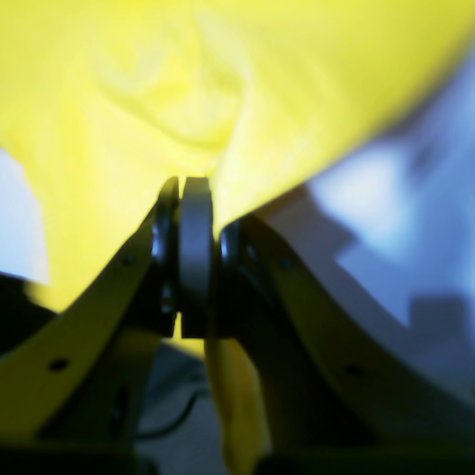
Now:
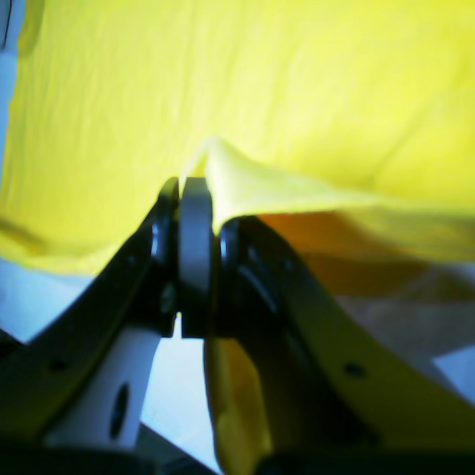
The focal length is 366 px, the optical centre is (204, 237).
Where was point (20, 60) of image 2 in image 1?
out of view
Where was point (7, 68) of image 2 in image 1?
out of view
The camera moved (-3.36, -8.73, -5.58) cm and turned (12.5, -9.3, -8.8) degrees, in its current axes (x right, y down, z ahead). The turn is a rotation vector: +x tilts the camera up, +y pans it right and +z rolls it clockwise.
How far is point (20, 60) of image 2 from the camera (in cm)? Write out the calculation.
In image 1: out of view, so can't triangulate
Estimated depth ≈ 60.0 cm
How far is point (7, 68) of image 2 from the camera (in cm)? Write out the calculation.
In image 1: out of view, so can't triangulate
Estimated depth ≈ 64.6 cm
